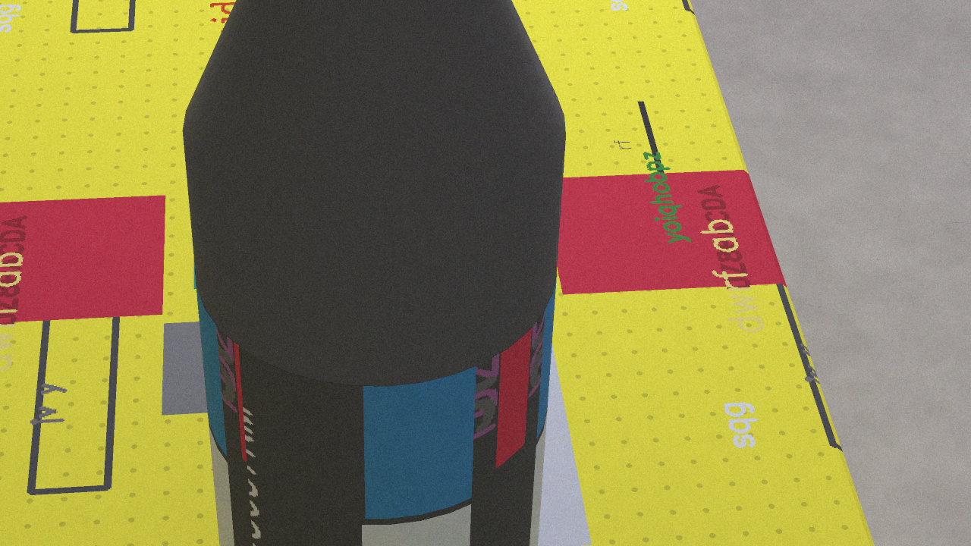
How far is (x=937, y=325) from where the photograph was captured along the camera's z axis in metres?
1.621

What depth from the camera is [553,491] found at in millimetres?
567

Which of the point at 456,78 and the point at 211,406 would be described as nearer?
the point at 456,78

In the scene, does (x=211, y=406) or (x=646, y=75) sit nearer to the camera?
(x=211, y=406)

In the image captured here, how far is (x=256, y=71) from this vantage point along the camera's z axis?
0.359 m

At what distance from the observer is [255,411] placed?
0.400 m

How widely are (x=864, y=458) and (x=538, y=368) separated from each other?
1134mm

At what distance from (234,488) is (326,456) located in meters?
0.036

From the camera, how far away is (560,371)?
60.5cm

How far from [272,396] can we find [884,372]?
4.067 ft

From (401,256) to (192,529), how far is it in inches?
8.46

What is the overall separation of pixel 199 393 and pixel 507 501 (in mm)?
192

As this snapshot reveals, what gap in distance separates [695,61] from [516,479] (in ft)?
1.123

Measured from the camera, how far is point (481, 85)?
0.359 metres

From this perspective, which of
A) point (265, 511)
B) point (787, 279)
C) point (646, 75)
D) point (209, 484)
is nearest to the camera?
point (265, 511)

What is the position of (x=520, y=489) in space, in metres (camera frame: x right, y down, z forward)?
(0.008, 0.047, 0.428)

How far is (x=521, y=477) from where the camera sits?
42.6cm

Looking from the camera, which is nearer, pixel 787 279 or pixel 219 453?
pixel 219 453

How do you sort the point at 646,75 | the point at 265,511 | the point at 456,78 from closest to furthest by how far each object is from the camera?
the point at 456,78
the point at 265,511
the point at 646,75

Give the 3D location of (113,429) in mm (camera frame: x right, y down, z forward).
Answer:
(-111, 47, 581)

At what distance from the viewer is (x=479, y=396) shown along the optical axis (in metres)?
0.395

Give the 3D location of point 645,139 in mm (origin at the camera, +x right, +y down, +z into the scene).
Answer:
(57, -47, 697)

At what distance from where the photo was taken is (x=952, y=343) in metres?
1.605
